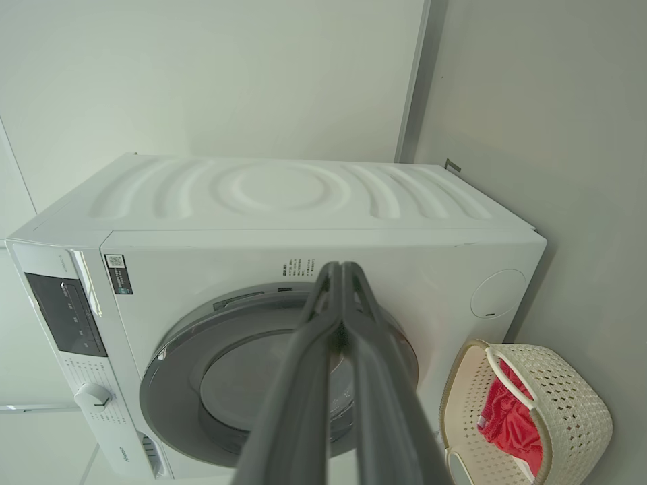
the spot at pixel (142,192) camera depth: 0.387 metres
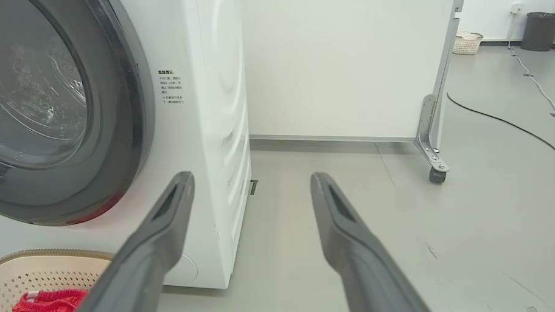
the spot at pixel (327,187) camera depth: 0.101 metres
